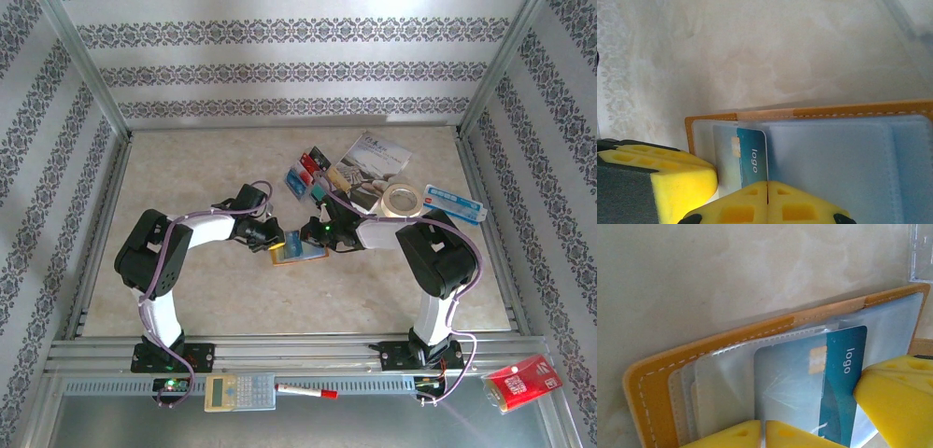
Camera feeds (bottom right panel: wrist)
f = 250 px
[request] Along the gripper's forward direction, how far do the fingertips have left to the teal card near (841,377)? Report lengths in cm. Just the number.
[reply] 2.3
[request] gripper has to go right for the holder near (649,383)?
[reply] No
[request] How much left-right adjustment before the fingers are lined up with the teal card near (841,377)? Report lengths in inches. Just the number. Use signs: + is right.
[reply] +1.4
